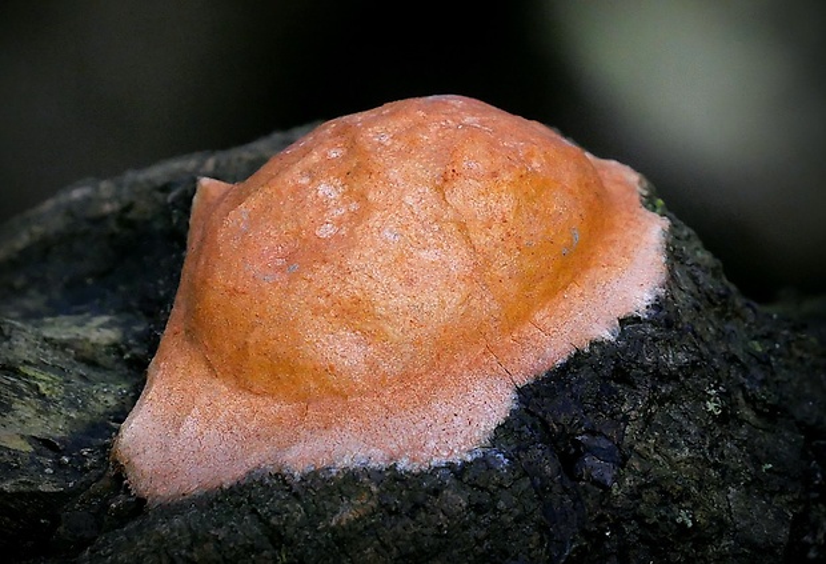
est. length of the rounded dome of fungus: 6.0 centimeters.
viewer distance to the rounded dome of fungus: 12.3 centimeters.
